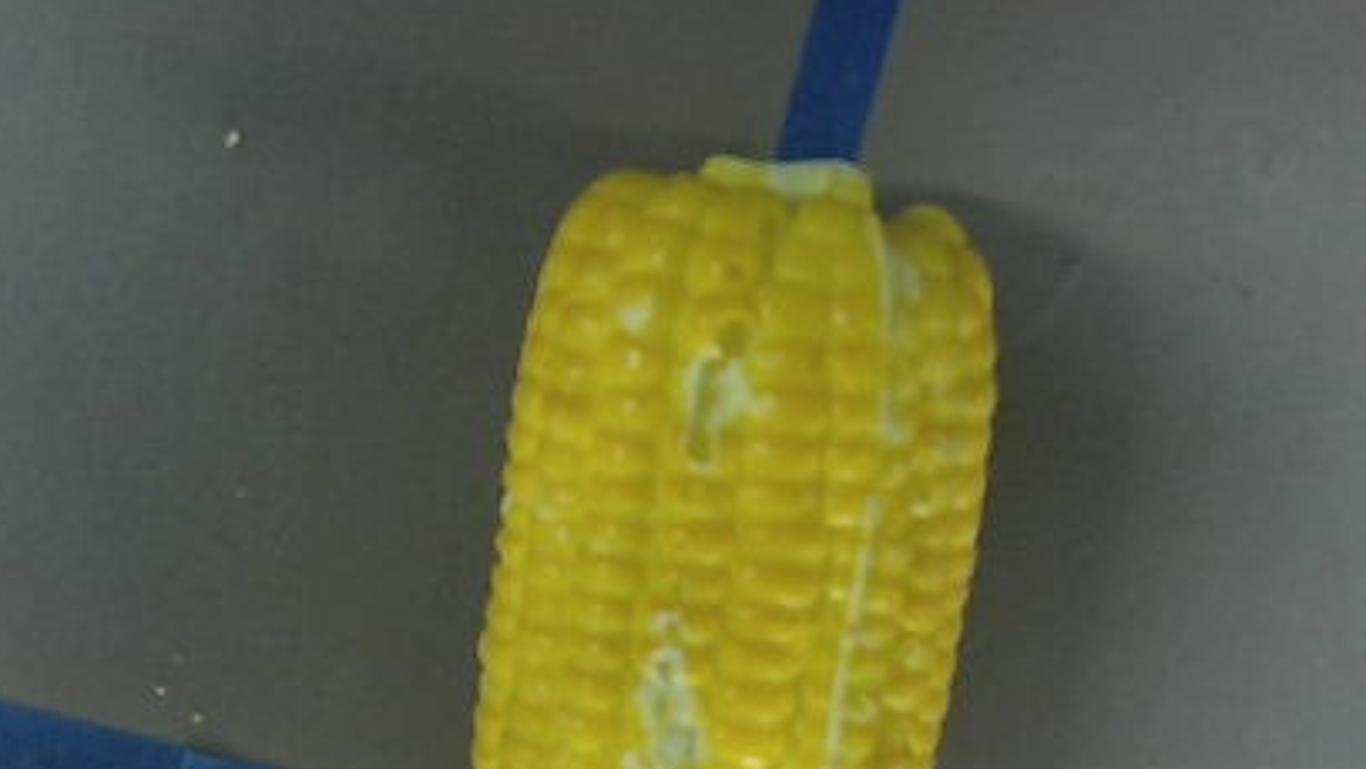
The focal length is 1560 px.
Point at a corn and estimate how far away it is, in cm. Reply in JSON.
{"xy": [746, 455], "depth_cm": 14.7}
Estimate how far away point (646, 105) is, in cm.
18.7
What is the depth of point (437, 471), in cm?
19.3
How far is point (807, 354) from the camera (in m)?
0.146
